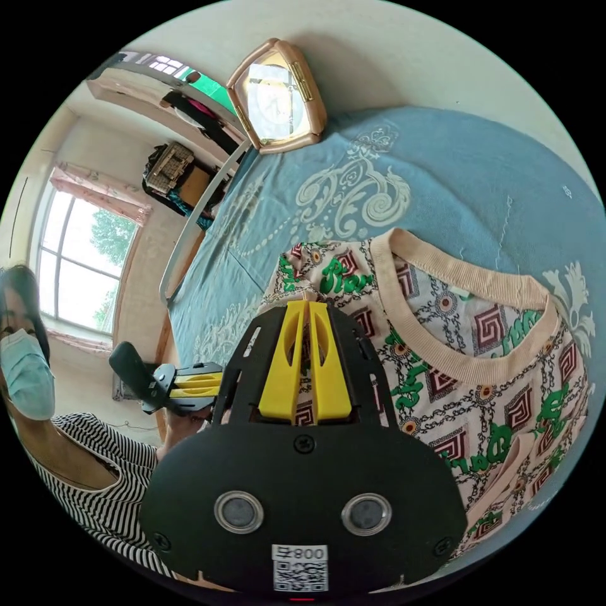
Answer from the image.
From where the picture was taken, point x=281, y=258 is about 354 mm away.
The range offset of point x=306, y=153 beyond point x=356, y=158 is 127 mm.
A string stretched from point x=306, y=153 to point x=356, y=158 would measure 227 mm.
